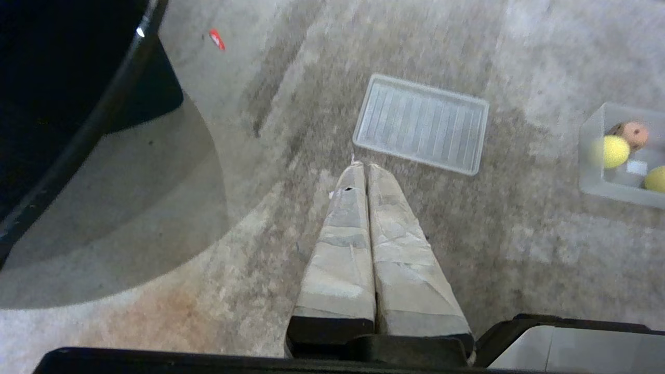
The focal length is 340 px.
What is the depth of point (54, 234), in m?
0.68
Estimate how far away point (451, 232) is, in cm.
66.9
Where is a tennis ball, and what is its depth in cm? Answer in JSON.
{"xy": [615, 144], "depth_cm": 65.9}
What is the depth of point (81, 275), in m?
0.65
